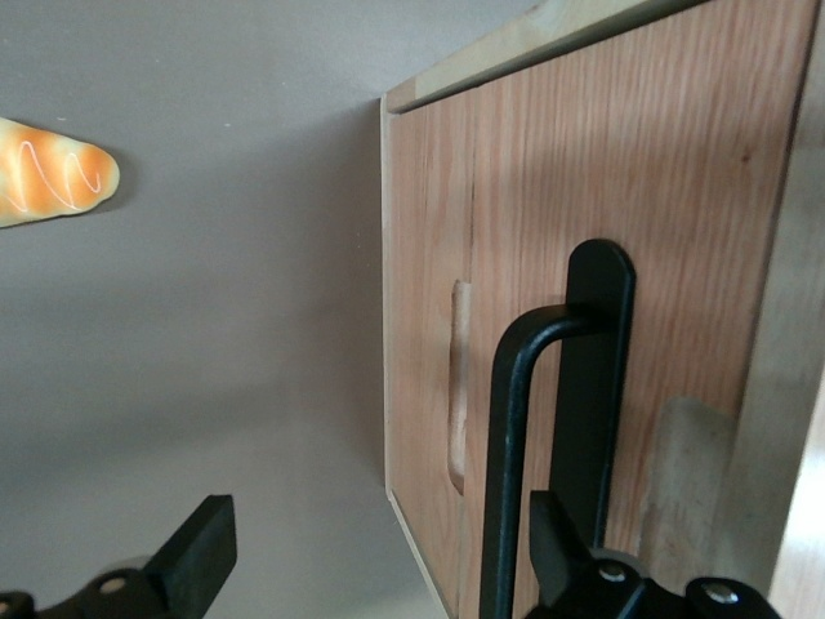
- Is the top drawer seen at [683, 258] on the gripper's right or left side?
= right
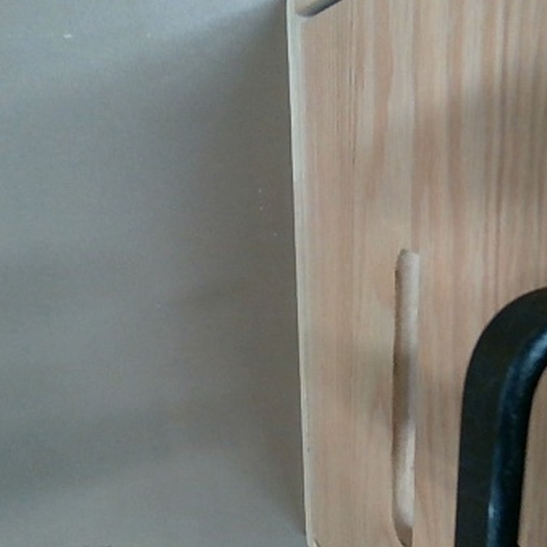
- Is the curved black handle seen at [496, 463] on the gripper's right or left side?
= right
